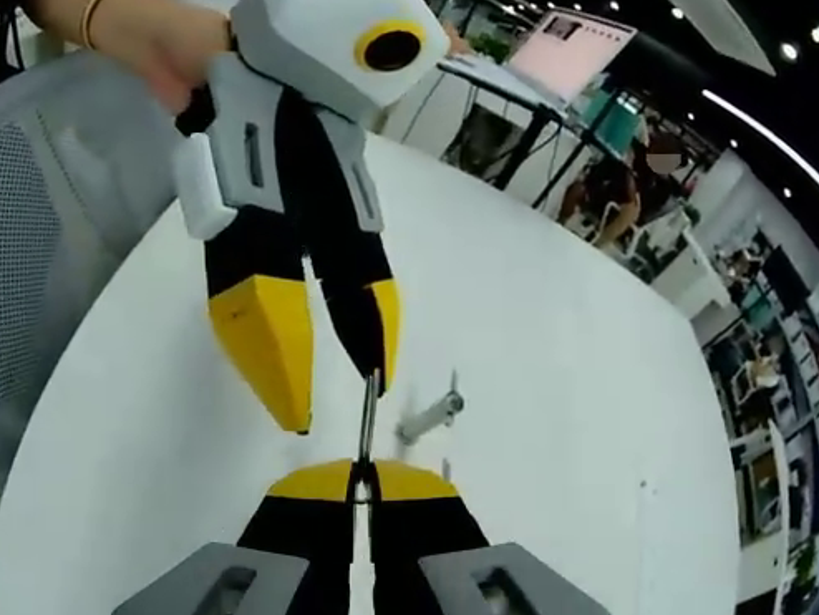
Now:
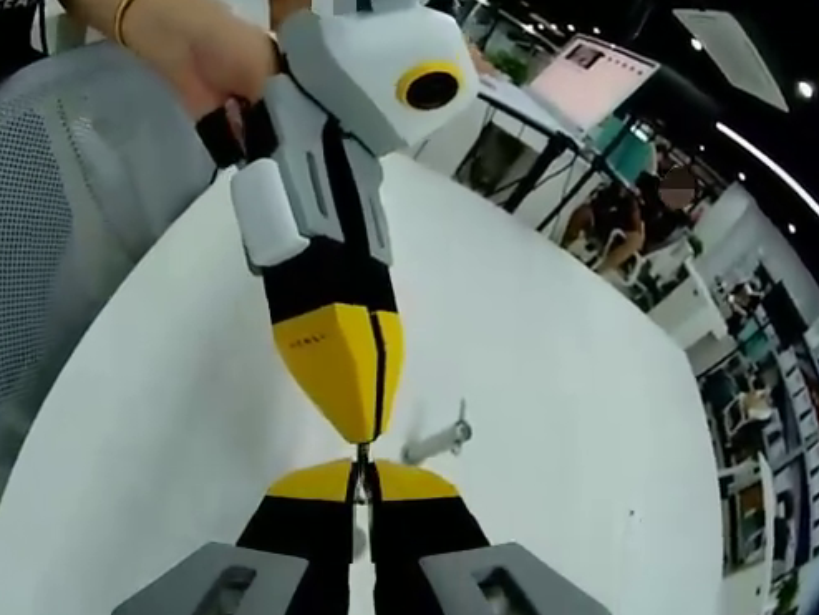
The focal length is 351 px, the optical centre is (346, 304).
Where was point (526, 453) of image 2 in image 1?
[527, 427]
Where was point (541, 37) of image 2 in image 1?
[522, 17]
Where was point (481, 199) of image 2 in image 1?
[470, 178]
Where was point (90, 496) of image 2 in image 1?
[87, 491]
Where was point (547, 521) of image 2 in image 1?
[554, 496]
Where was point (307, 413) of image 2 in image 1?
hidden
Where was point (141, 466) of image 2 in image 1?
[135, 458]
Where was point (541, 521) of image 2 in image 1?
[547, 496]
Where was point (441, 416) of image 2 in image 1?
[436, 393]
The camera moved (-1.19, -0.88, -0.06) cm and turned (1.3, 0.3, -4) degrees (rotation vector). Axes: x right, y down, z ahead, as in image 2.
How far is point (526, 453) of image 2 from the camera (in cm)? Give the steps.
Match in image 1: (527, 427)
Lens distortion: too large to triangulate
Depth by eye: about 26.7 cm
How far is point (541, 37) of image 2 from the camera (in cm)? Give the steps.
Match in image 1: (522, 17)
Lens distortion: too large to triangulate
Depth by eye: about 298.8 cm
